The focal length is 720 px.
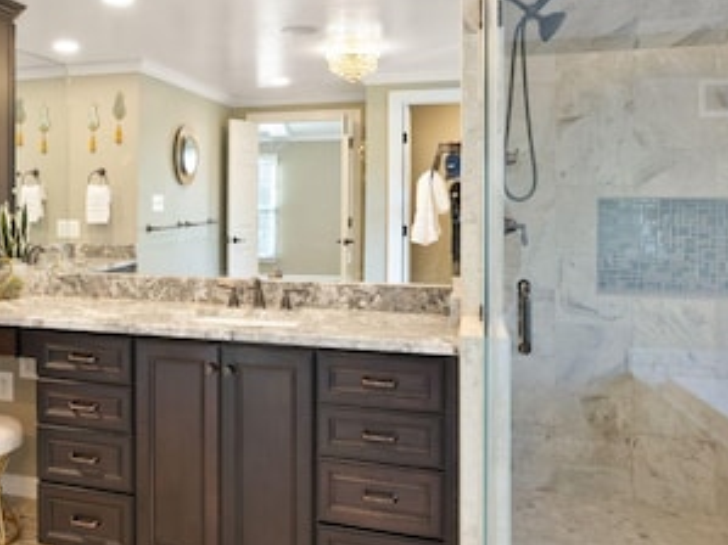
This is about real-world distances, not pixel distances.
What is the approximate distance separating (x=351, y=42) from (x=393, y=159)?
0.54 meters

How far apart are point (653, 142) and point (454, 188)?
3.06 ft

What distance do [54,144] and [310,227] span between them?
4.23 ft

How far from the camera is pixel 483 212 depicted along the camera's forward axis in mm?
2265

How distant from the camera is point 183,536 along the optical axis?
242 centimetres

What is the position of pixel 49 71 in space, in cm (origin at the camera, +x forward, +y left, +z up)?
(310, 146, 94)

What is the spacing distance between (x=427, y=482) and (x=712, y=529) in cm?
132

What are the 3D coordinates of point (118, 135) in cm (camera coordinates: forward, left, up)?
(315, 113, 64)

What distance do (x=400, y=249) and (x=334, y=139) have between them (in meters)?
0.54

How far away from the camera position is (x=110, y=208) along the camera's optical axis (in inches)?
123

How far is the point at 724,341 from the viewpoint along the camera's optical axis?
10.9ft

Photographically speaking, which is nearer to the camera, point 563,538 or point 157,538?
point 157,538

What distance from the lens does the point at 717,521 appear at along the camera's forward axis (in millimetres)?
3076

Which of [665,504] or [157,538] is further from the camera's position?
[665,504]

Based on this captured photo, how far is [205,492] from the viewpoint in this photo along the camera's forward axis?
2400 millimetres

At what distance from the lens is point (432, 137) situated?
2903mm

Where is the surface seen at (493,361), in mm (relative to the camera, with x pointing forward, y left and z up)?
(2157, -333, -239)

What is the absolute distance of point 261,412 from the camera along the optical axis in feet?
7.74

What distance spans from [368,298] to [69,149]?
1537 mm

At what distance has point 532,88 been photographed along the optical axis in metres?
2.92

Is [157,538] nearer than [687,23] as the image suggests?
Yes
